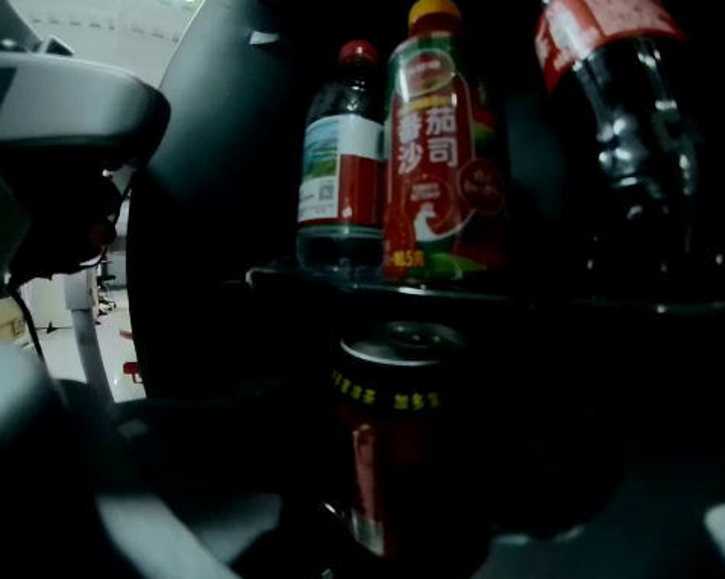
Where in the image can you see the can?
[393, 452]

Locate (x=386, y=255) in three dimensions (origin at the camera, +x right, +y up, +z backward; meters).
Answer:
(0.009, 0.014, -0.092)

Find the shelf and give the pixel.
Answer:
(555, 294)

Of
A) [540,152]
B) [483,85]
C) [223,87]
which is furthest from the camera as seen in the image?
[540,152]

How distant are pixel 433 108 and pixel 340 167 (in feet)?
0.206

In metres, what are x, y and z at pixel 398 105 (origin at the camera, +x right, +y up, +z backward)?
(0.011, 0.070, -0.070)

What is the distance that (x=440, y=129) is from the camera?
6.1 cm

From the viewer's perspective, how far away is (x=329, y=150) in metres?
0.112

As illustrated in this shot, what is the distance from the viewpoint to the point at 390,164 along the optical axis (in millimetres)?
77

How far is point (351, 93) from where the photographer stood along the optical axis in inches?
4.39

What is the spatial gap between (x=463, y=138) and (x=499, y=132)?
1.9 cm

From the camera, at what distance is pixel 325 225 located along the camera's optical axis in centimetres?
11.9

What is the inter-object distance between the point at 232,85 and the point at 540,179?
0.306 meters

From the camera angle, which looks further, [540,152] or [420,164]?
[540,152]

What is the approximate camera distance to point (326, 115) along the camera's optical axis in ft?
0.370

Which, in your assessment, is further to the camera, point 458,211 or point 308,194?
point 308,194

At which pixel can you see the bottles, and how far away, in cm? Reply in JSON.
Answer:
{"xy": [433, 138], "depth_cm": 6.2}

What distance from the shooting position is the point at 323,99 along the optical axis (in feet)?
0.383

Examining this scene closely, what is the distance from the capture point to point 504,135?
7.3 centimetres
